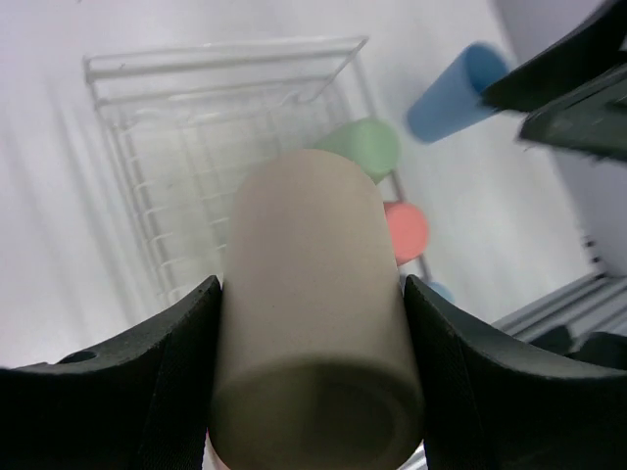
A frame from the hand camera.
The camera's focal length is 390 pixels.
20cm: is the blue cup at pixel (449, 107) wider than that? (yes/no)
no
For my depth test, please say which of the beige cup at pixel (318, 392) and the blue cup at pixel (449, 107) is the farther object.
the blue cup
